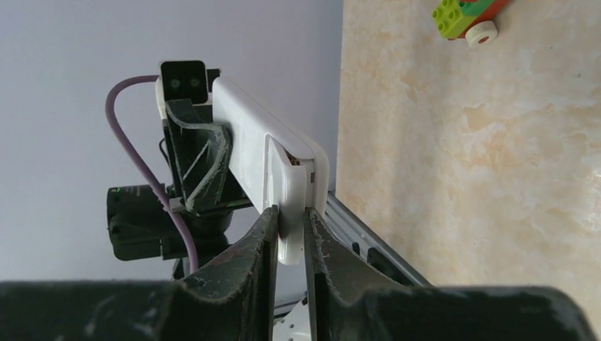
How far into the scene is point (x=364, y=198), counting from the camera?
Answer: 25.1 inches
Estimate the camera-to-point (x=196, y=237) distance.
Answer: 14.2 inches
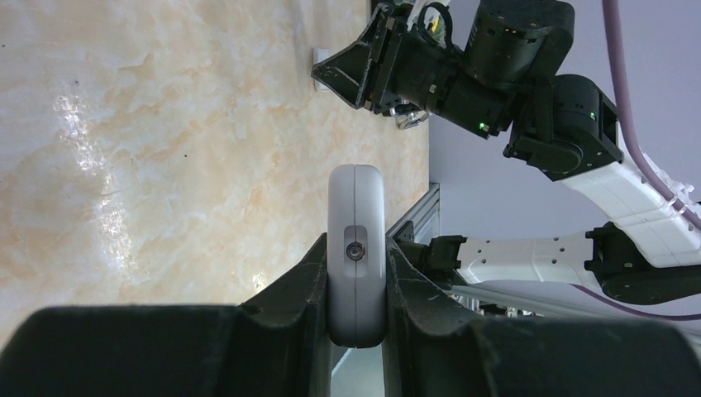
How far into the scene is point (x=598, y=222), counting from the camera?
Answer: 30.2 inches
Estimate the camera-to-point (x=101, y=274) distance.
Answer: 9.5 inches
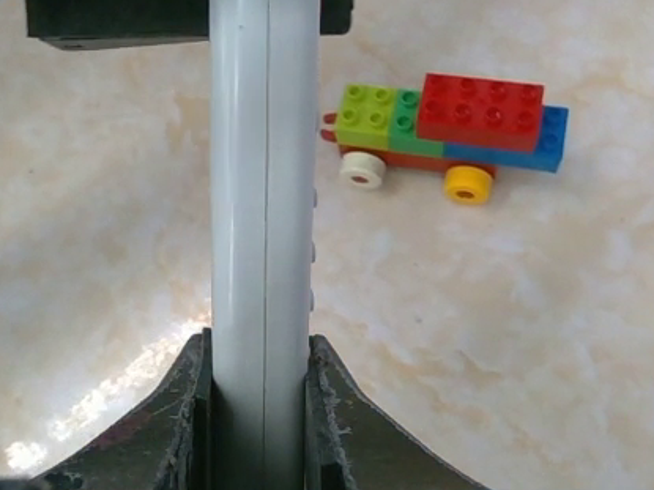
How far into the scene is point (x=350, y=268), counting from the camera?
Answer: 16.5 inches
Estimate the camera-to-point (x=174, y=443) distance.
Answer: 3.4 inches
